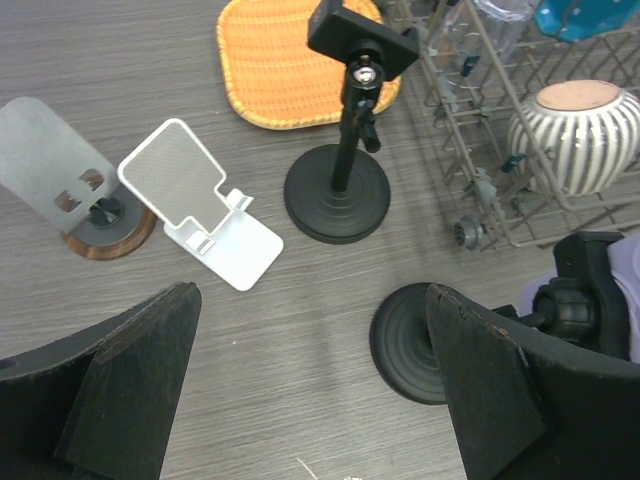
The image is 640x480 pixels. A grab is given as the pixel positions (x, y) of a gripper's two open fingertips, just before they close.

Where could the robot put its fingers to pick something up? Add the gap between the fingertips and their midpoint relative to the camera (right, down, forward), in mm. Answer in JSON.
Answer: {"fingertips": [[130, 207], [206, 139]], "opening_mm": 81, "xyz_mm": [-120, -56, 312]}

